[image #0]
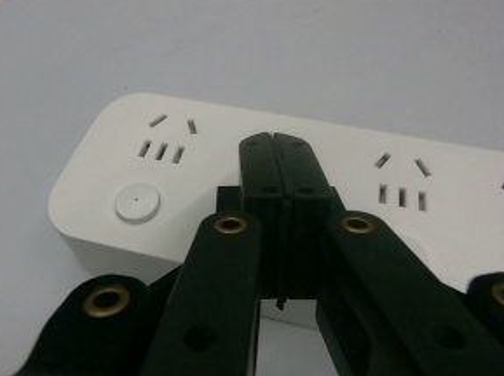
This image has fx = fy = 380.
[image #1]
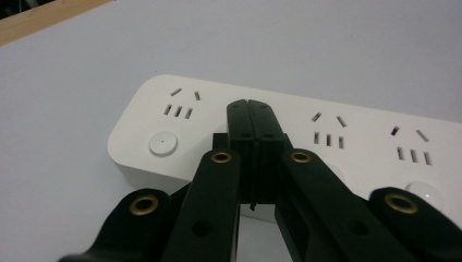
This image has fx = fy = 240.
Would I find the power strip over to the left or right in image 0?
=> right
